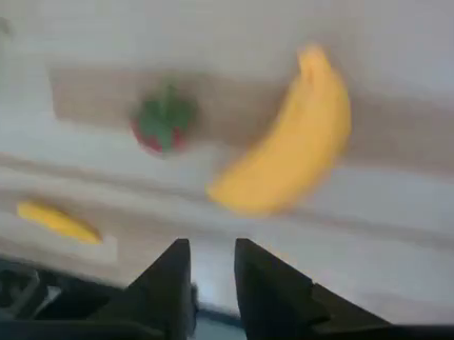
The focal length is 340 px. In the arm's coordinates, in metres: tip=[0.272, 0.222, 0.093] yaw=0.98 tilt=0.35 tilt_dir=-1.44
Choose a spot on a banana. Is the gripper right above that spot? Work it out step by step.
Banana: at (284, 137)
Spot straight below the gripper: (250, 123)
Gap right in the picture ≈ 0.019 m
Gap up in the picture ≈ 0.006 m, after correcting for the viewing angle (in raw pixels, the point is below the landing spot)
Picture right, in the arm's axes = (cos(yaw), sin(yaw)) = (cos(0.98), sin(0.98)) = (0.557, 0.830)
Picture up, in the arm's axes = (-sin(yaw), cos(yaw)) = (-0.830, 0.557)
Move = gap right · picture right + gap up · picture up = 0.019 · (0.557, 0.830) + 0.006 · (-0.830, 0.557) = (0.006, 0.019) m
New position = tip + move = (0.272, 0.222) + (0.006, 0.019) = (0.278, 0.241) m
Distance to move = √(0.006² + 0.019²) = 0.01992 m
Lined up (within 0.02 m)? 0.01992 < 0.02, so yes
